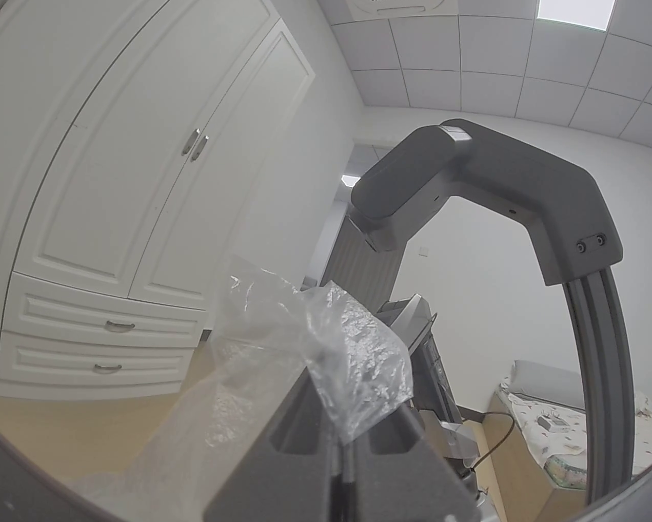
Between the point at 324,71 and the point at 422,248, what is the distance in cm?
189.4

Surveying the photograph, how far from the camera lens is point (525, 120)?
6.718 feet

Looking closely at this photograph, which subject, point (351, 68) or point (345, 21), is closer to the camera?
point (345, 21)

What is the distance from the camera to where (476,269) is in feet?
6.975

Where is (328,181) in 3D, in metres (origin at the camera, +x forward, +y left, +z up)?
(2.723, -0.017, 0.830)

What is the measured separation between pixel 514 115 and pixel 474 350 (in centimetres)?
232.8

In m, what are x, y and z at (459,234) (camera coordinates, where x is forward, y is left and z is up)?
(2.236, -1.207, 0.210)

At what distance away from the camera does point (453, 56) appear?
1.731 m

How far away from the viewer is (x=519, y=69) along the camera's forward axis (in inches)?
60.15

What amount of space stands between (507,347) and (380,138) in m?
2.459

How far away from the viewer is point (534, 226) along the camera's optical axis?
170 millimetres

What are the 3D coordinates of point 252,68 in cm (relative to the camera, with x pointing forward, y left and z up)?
(91.4, 32.5, 79.5)

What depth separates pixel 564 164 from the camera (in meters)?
0.152

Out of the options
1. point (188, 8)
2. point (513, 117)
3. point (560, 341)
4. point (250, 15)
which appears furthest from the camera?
point (513, 117)

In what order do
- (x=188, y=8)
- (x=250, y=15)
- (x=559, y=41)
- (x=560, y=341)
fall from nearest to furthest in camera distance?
(x=188, y=8), (x=250, y=15), (x=559, y=41), (x=560, y=341)

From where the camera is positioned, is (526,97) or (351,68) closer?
(526,97)

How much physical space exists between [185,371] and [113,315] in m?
0.487

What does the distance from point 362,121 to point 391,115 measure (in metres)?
0.359

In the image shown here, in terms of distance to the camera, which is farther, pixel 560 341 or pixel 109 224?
pixel 560 341

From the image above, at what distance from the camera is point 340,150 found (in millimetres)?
2764

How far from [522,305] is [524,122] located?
1822 mm

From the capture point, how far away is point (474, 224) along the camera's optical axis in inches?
86.20

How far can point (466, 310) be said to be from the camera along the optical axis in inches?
82.67
